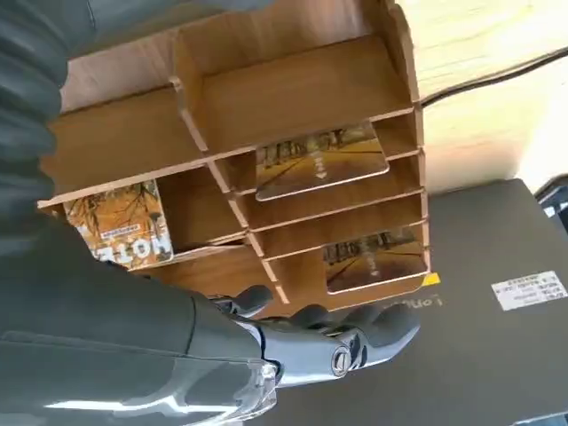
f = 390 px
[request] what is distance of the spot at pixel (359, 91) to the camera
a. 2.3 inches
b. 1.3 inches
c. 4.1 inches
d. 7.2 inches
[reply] d
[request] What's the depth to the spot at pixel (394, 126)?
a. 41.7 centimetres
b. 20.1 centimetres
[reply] b
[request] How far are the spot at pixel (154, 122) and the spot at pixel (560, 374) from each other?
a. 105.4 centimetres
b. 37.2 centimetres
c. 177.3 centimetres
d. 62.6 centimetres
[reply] b
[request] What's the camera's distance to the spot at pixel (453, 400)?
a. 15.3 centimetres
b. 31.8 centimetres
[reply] b
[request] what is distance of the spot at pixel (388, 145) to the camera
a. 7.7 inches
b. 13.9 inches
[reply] a
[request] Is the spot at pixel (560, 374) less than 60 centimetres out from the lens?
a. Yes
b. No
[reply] a
